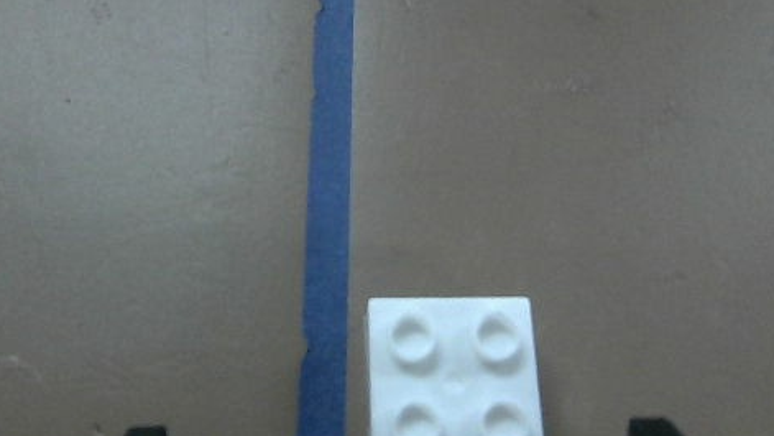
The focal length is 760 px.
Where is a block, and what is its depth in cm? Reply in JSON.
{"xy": [456, 405], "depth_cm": 14.2}
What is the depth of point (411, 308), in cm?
14.9
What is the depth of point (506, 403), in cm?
14.0
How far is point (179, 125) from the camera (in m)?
0.184
